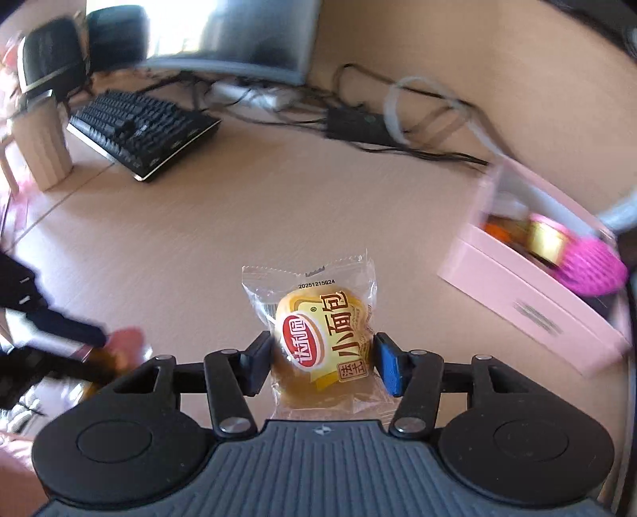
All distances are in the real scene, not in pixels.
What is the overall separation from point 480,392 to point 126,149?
1.440 feet

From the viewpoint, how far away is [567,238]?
230mm

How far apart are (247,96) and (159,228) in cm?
33.1

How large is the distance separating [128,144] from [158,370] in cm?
38.5

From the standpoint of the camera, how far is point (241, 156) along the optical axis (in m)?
0.362

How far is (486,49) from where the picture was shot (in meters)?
0.274

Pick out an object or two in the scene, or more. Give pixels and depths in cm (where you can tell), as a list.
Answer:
- clear-wrapped yellow bread bun (319, 338)
- beige wooden desk (191, 239): 26.8 cm
- open pink cardboard box (530, 314): 22.1 cm

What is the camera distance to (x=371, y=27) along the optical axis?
33.6cm

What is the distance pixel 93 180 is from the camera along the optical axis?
12.55 inches

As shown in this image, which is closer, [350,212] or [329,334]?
[329,334]

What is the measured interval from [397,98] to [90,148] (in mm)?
535

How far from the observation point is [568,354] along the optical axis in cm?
21.0

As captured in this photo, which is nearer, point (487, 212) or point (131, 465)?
point (131, 465)

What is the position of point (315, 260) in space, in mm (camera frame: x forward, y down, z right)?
(266, -5, -7)

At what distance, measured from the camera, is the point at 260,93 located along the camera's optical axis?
1.481ft

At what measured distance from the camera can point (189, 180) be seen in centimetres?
32.5

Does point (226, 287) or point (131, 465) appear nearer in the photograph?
point (131, 465)

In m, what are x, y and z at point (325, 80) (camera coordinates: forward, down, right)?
(0.440, -0.320, 0.002)
